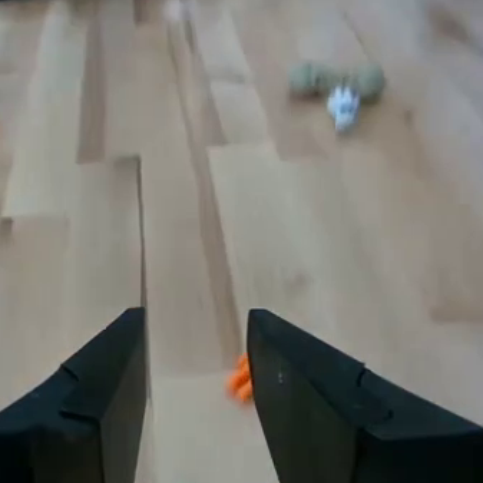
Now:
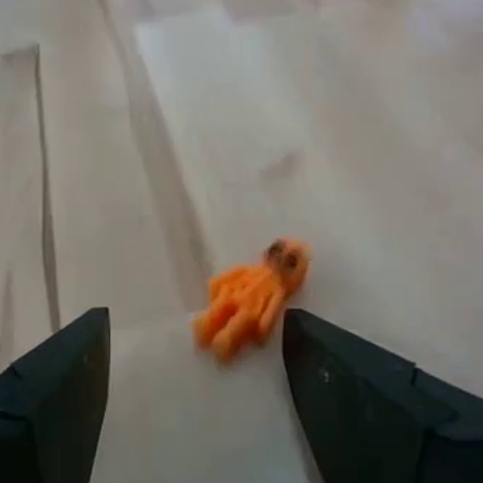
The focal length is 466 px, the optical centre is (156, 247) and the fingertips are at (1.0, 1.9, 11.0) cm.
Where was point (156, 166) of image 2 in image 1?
[215, 271]
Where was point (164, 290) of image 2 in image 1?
[210, 356]
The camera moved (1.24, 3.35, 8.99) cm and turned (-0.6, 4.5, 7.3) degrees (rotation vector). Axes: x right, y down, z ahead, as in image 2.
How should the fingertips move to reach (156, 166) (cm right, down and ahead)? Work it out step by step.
Same point in image 1: (215, 271)
Lens distortion: small
Corrected for the turn = (215, 271) rotated by (0.6, -4.5, -7.3) degrees = (180, 261)
Disparity in y = 261 - 166 = 95 px
Pixels from centre = 261 - 247 = 14 px
Depth = (focal length * move down - pixels from centre * move ahead) / disparity = (466 * 3.35 - 14 * 8.99) / 95 = (1561.1 - 125.86) / 95 = 1435.24 / 95 = 15.1 cm
Right of the camera = (x - centre x) * depth / focal length = (156 - 156) * 15.1 / 466 = 0.0 cm
Down from the camera = (y - centre y) * depth / focal length = (166 - 247) * 15.1 / 466 = -2.6 cm
Offset = (right, down, depth) - fingertips = (0.0, -2.6, 15.1) - (1.0, 1.9, 11.0) = (-1.0, -4.5, 4.1) cm
Is that point where the fingertips would close? no
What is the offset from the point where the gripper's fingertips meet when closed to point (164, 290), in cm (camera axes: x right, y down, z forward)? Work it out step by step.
Same point in image 1: (210, 356)
Lens distortion: small
Corrected for the turn = (210, 356) rotated by (0.6, -4.5, -7.3) degrees = (186, 345)
Disparity in y = 345 - 290 = 55 px
Pixels from centre = 345 - 247 = 98 px
Depth = (focal length * move down - pixels from centre * move ahead) / disparity = (466 * 3.35 - 98 * 8.99) / 55 = (1561.1 - 881.02) / 55 = 680.08 / 55 = 12.4 cm
Right of the camera = (x - centre x) * depth / focal length = (164 - 156) * 12.4 / 466 = 0.2 cm
Down from the camera = (y - centre y) * depth / focal length = (290 - 247) * 12.4 / 466 = 1.1 cm
Offset = (right, down, depth) - fingertips = (0.2, 1.1, 12.4) - (1.0, 1.9, 11.0) = (-0.8, -0.8, 1.4) cm
Is that point where the fingertips would close? no
